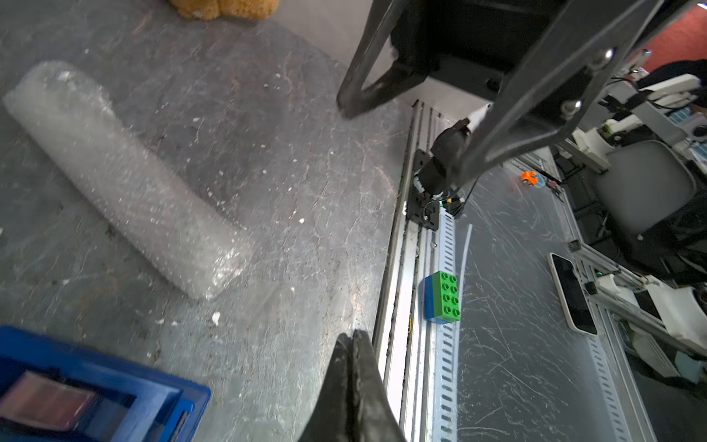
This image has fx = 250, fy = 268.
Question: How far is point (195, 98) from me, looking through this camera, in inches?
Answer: 16.4 inches

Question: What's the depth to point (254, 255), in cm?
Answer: 33.1 centimetres

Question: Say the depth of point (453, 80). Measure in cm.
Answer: 15.5 centimetres

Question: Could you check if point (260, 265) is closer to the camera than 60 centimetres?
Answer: yes

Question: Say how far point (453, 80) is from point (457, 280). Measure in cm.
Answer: 37.6 centimetres

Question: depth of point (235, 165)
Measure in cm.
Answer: 38.5 centimetres

